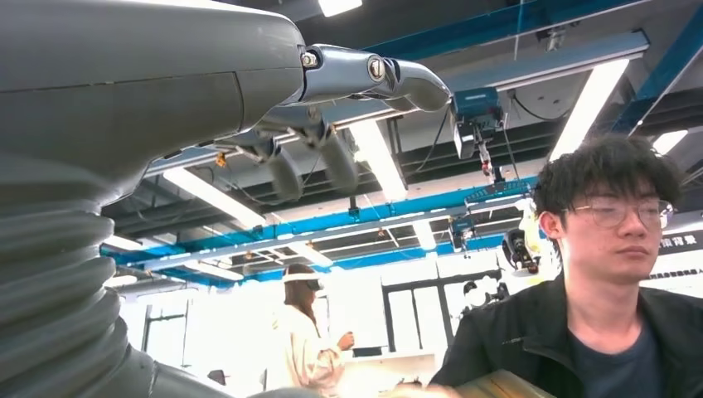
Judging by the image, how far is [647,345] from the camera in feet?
1.80

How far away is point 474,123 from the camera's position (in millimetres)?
2424

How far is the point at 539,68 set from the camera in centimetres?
256.2

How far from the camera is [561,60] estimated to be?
2535 mm

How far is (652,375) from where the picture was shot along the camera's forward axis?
0.53m

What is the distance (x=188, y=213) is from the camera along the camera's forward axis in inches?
172.54
